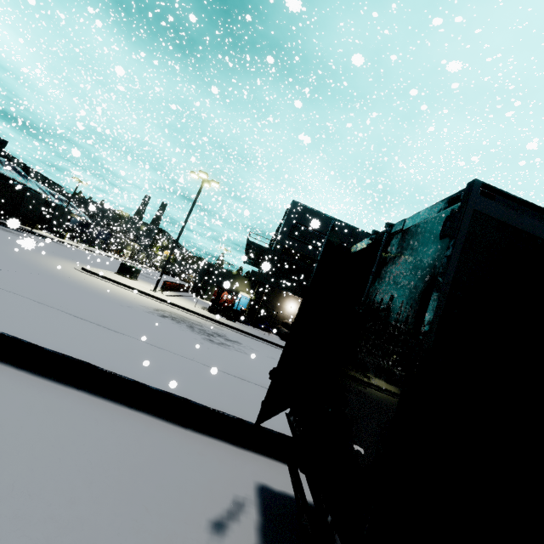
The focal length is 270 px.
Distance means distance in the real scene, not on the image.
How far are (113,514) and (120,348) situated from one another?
3.94 metres

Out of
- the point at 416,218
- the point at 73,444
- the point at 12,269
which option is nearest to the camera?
the point at 416,218

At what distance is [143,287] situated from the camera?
20719 millimetres

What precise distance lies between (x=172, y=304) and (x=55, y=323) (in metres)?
12.7

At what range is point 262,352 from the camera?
14930 millimetres

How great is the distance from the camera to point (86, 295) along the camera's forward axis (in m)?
11.6

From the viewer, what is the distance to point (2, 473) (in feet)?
9.07

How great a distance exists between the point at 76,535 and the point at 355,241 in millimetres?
32840

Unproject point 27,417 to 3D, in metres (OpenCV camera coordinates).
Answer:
(-3.29, 1.96, 3.66)

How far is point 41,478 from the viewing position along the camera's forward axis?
288 centimetres

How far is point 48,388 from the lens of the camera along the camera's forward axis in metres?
4.47

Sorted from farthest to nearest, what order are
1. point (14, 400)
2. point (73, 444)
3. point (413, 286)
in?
point (14, 400)
point (73, 444)
point (413, 286)

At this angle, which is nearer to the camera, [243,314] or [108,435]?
[108,435]

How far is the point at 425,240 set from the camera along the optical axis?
2.38 metres

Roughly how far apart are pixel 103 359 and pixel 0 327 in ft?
5.89

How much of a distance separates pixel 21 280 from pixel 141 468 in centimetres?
975

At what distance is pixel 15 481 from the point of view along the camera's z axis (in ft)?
8.96

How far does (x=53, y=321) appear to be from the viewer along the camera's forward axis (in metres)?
6.16

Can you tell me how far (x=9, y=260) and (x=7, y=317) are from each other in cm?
981

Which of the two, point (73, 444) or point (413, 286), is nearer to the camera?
point (413, 286)

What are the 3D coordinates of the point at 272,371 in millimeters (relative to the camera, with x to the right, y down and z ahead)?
(5, 1214, 3334)

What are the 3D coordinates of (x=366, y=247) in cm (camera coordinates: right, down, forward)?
(133, -34, 383)

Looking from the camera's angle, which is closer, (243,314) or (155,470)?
(155,470)
